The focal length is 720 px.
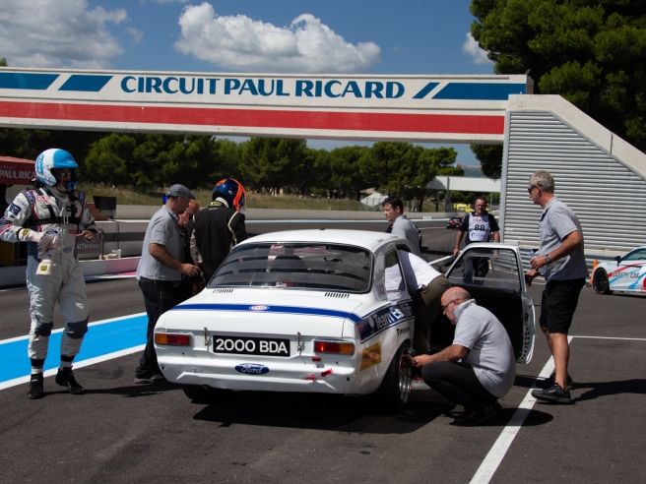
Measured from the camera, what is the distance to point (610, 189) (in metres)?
21.8

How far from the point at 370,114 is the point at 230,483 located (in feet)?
75.5

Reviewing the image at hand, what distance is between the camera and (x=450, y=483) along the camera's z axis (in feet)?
13.9

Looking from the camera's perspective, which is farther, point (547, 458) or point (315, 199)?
point (315, 199)

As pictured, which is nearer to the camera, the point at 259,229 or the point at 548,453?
the point at 548,453

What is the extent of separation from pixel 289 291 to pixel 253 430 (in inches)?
42.4

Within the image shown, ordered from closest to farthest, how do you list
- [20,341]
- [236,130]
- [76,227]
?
[76,227] → [20,341] → [236,130]

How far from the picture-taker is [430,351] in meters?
7.26

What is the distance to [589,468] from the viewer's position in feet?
14.9

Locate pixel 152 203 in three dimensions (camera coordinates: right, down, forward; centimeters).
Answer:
(-1167, -266, 4934)

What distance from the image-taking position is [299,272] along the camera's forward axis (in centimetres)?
586

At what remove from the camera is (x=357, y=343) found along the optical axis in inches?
193

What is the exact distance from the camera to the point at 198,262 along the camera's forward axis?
7547mm

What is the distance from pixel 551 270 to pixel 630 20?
93.1 feet

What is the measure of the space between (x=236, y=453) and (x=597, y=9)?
30.3 metres

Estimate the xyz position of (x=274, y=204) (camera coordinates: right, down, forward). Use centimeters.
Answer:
(-437, -340, 6474)

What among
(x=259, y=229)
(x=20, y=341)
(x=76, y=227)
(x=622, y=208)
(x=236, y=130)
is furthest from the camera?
(x=259, y=229)

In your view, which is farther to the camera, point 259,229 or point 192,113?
point 259,229

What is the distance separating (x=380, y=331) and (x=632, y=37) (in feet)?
88.9

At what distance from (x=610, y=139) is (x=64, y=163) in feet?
63.0

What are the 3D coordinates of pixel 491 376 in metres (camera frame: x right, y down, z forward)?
(1.26, 1.00, 5.38)

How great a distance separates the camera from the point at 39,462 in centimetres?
450

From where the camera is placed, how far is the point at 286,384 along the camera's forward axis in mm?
4992
